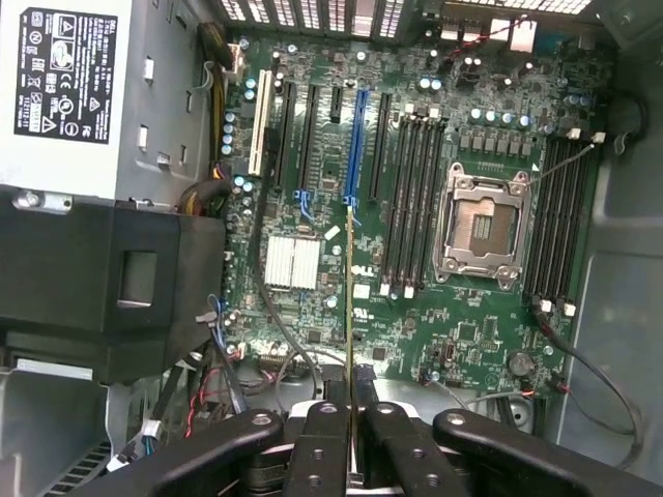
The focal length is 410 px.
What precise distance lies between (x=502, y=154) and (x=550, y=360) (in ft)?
0.612

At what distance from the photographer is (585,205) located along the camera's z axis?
0.346 meters

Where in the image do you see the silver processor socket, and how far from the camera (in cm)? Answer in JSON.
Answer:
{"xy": [486, 224], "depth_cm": 35.0}

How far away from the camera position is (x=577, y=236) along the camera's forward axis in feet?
1.134

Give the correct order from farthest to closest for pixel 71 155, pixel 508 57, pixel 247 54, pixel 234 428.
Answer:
pixel 247 54
pixel 508 57
pixel 71 155
pixel 234 428

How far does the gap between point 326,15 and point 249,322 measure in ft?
0.849

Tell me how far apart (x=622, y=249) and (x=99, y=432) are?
457mm

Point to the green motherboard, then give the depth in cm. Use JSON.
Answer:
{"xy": [342, 136], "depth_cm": 35.0}

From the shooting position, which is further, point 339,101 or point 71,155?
point 339,101

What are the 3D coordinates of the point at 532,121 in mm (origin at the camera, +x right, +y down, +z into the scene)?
(172, -112, 344)

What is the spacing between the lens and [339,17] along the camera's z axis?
31.0cm

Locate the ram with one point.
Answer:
(348, 300)

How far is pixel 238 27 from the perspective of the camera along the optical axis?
1.130ft

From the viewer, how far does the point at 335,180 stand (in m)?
0.352

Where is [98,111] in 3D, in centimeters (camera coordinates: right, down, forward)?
(-12.0, -7.4, 20.9)

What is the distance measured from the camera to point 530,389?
13.95 inches

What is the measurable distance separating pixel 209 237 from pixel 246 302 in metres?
0.086

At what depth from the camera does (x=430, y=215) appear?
347 mm

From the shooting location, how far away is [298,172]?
0.349 m

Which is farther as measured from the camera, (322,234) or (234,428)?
(322,234)
